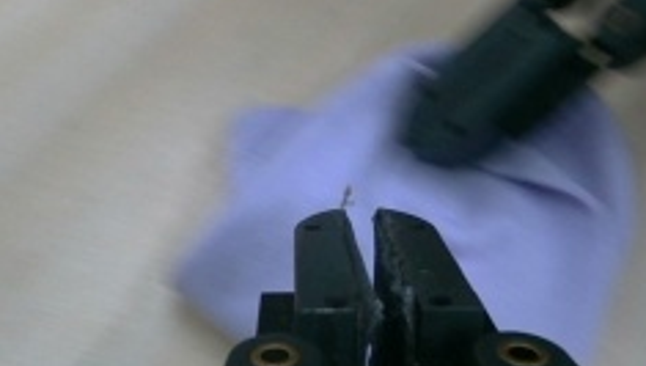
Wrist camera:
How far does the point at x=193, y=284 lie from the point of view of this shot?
Looking through the camera, the point at x=193, y=284 is about 129 mm away.
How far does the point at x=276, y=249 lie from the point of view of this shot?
Looking through the camera, the point at x=276, y=249 is about 129 mm away.
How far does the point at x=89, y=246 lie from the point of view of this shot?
Looking through the camera, the point at x=89, y=246 is about 133 mm away.
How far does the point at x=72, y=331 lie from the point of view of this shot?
Looking through the camera, the point at x=72, y=331 is about 123 mm away.
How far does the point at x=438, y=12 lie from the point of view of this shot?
Looking through the camera, the point at x=438, y=12 is about 202 mm away.
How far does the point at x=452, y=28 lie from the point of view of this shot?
Looking through the camera, the point at x=452, y=28 is about 199 mm away.
